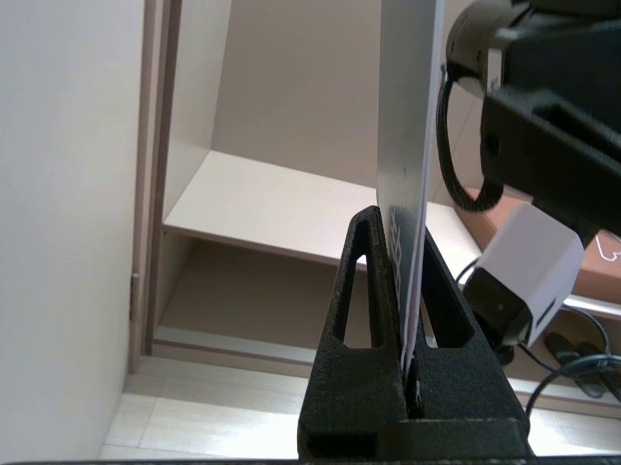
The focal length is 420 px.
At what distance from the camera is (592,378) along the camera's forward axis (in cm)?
125.0

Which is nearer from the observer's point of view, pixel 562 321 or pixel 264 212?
pixel 264 212

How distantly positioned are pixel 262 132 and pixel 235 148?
9.5 cm

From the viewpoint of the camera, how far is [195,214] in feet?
3.158

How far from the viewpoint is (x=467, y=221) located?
4.009 feet

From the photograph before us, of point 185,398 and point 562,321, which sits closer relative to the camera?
point 185,398

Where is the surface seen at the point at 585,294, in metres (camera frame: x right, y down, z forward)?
(0.747, 0.169, 1.075)

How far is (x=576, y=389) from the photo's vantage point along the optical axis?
122.9 cm

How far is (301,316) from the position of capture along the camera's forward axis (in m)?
1.232

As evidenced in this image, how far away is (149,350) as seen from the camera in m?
1.032

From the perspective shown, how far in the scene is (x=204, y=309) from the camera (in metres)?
1.148

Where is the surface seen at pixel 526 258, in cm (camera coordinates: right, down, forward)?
(20.1, 2.4, 37.6)

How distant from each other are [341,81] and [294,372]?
0.805 metres

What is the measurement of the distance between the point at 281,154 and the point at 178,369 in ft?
2.146

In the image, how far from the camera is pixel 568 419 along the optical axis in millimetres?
1196

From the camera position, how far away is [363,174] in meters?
1.310

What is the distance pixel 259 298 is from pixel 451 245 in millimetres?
566

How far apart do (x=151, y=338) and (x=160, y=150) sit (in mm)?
462

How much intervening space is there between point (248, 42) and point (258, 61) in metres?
0.050

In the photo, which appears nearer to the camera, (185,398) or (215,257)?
(185,398)

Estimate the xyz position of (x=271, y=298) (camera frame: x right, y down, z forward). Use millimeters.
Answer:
(-112, 196, 1258)
